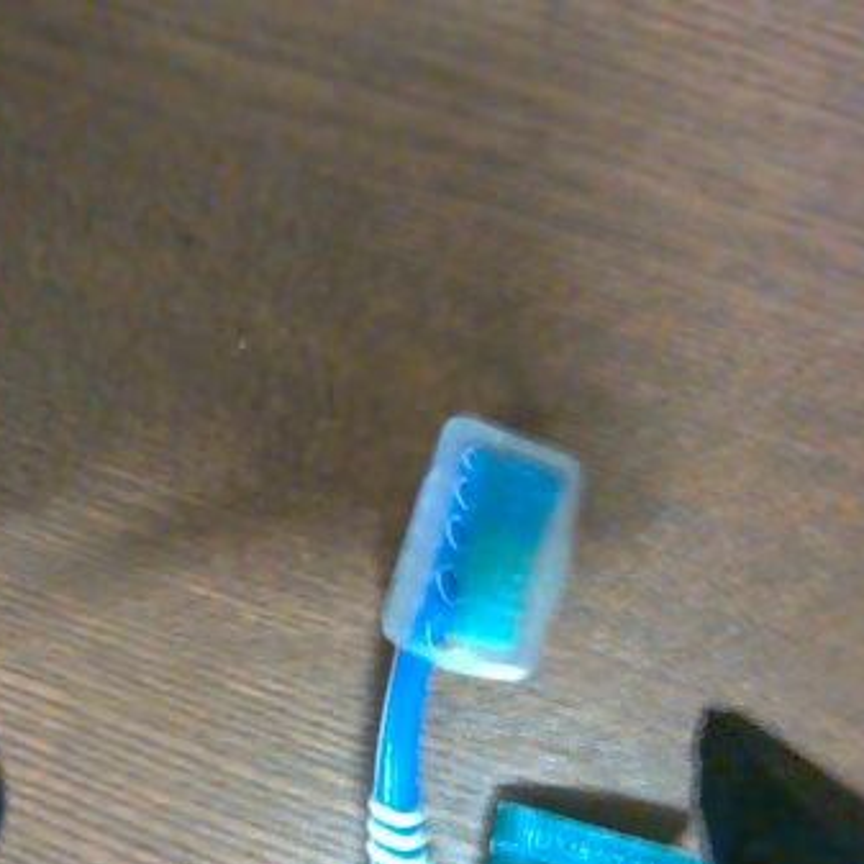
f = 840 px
Measured left/right from the fingertips, the toothbrush at pixel <478, 580> sits 0.023 meters to the right.
The z-distance from the camera to the toothbrush at pixel <478, 580> is 0.125 meters.
